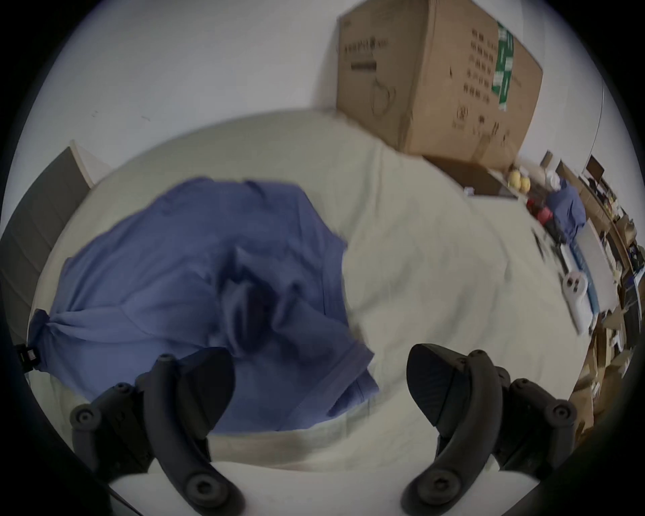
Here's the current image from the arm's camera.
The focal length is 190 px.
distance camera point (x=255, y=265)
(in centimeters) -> 15.0 centimeters
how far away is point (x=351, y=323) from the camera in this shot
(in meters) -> 0.149 meters
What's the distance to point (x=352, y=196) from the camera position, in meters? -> 0.249 meters
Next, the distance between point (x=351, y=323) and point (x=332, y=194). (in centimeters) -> 17.3 centimeters
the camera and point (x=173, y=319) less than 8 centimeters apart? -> No
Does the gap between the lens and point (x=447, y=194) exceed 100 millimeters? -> Yes
